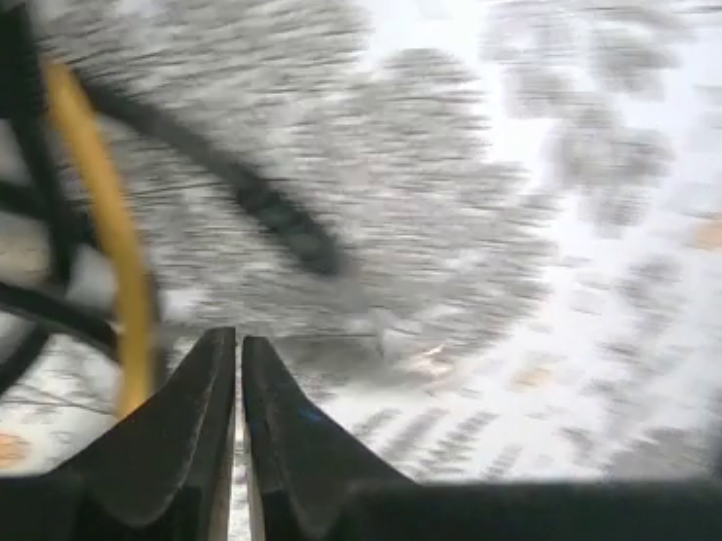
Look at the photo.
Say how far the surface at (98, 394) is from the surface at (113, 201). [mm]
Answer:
Approx. 61 millimeters
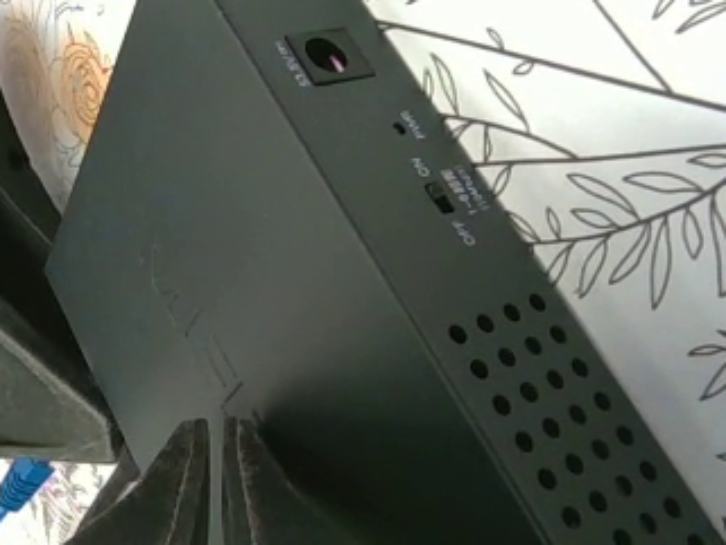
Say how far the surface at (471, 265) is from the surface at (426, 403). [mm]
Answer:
Approx. 20 millimeters
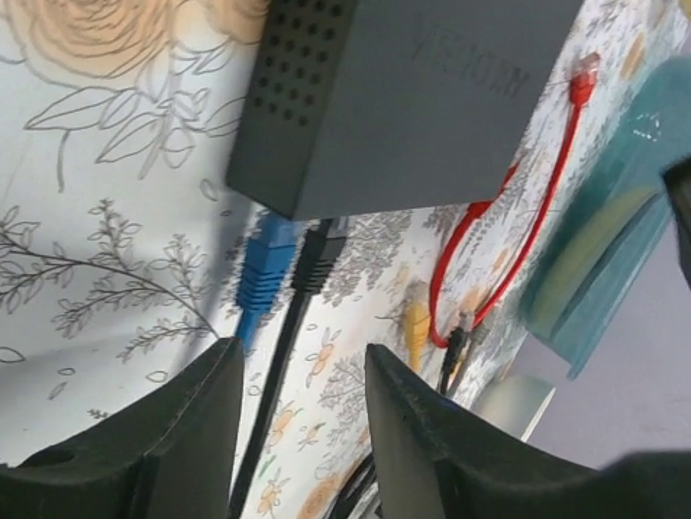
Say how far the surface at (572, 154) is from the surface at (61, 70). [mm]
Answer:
Approx. 451 millimeters
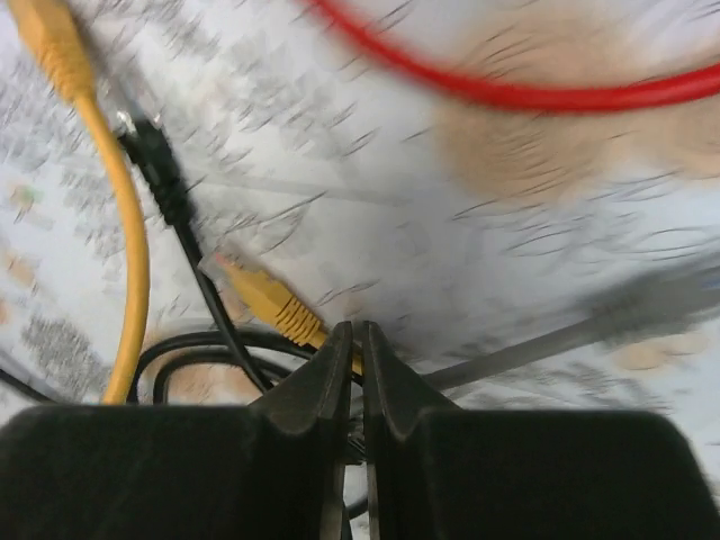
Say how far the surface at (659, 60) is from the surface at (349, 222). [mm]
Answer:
Approx. 82 millimeters
